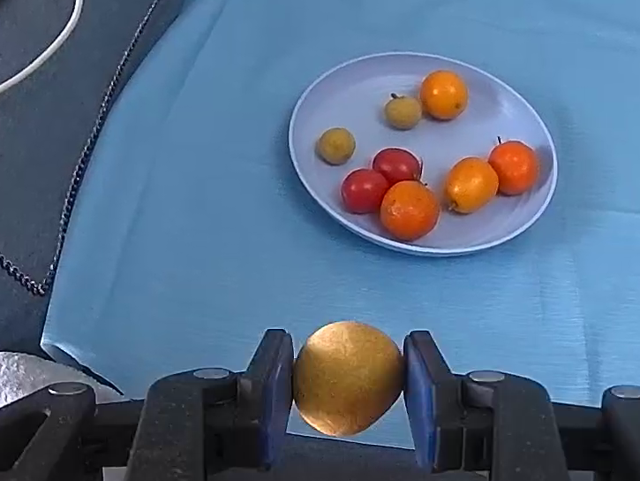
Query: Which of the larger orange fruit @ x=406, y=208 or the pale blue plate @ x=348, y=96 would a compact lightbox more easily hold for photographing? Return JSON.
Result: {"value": "the larger orange fruit"}
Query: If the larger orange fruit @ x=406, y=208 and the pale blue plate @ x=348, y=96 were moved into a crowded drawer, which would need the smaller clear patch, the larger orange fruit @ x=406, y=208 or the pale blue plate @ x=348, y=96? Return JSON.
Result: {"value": "the larger orange fruit"}
